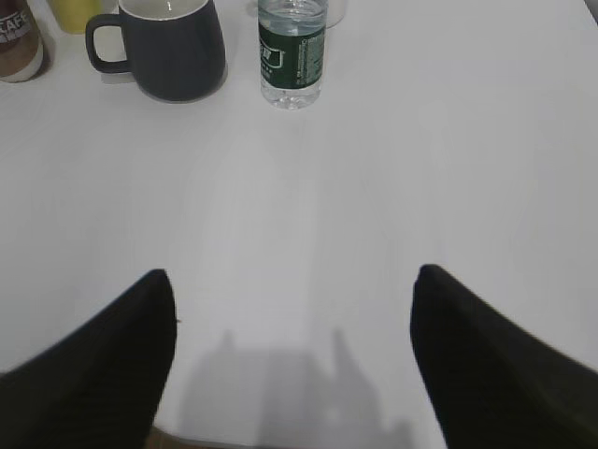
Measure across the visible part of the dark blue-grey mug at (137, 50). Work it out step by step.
Real size: about 11.5 cm
Edges: (88, 50), (224, 50)
Size in the image = 224 - 88 = 136 px
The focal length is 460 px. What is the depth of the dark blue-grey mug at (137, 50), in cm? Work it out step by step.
Distance = focal length * real size / size in the image = 460 * 11.5 / 136 = 38.9 cm
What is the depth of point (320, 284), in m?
0.314
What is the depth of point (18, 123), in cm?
40.4
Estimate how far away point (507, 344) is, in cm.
8.1
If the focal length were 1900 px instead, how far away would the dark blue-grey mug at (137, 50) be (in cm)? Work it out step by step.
Distance = focal length * real size / size in the image = 1900 * 11.5 / 136 = 160.7 cm
